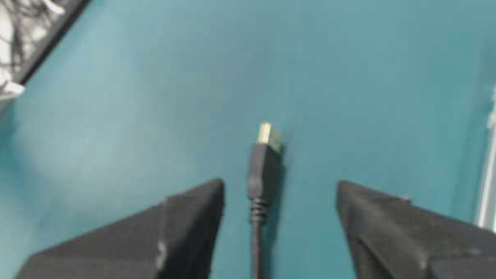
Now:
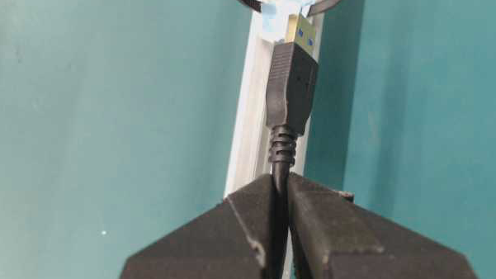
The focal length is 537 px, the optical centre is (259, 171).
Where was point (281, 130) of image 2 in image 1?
moved
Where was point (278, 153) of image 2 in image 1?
moved
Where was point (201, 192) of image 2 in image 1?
out of view
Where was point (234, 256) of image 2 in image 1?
on the gripper
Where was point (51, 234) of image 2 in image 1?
out of view
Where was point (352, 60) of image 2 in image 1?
out of view
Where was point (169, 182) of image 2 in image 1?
out of view
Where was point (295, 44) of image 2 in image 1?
moved
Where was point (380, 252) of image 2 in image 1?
on the gripper
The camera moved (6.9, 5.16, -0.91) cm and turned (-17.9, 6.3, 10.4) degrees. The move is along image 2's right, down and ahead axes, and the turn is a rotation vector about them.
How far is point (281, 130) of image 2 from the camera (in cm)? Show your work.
Same point in image 1: it moved, so can't triangulate
Depth by eye ≈ 13.7 cm
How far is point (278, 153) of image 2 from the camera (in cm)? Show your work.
Same point in image 1: it moved, so can't triangulate
Depth by eye ≈ 13.7 cm
